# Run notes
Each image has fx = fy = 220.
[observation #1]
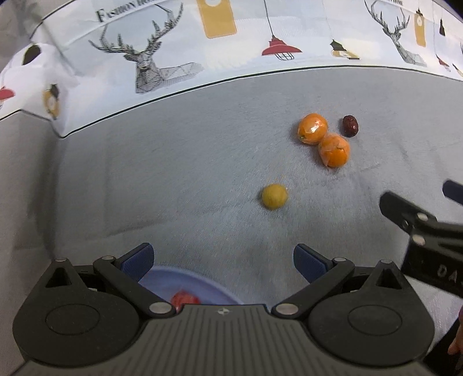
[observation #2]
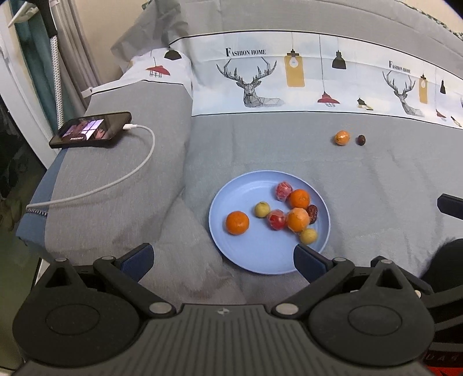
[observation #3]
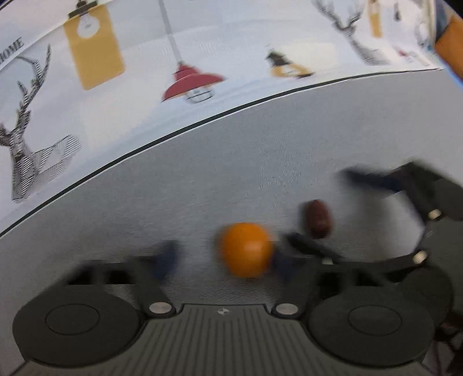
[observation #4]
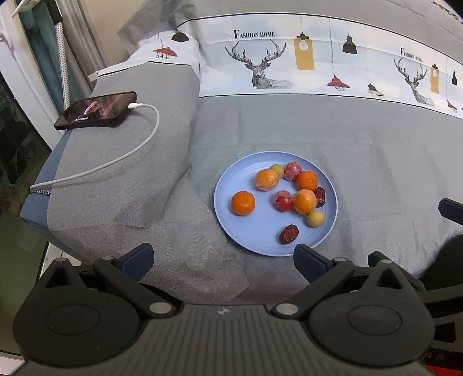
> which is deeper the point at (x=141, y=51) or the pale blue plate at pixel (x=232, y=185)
The point at (x=141, y=51).
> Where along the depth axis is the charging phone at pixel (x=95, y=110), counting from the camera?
Approx. 28.4 cm.
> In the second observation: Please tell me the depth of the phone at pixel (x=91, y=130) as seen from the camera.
Approx. 28.7 cm.
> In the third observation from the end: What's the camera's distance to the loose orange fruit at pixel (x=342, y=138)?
Approx. 45.2 cm.
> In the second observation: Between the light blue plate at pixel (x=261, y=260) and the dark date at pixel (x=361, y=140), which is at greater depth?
The dark date.
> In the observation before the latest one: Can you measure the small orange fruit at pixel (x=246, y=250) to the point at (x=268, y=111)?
Approx. 15.3 cm.
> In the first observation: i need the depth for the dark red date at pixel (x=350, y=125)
Approx. 23.6 cm.
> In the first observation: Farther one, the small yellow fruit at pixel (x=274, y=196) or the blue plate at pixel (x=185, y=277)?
The small yellow fruit.
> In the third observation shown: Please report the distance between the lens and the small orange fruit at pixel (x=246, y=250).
Approx. 13.5 cm.
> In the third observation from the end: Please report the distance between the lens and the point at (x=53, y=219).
Approx. 19.6 cm.
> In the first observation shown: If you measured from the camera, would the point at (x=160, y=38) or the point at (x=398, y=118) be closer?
The point at (x=398, y=118).
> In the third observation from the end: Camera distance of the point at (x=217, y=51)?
Approx. 56.4 cm.
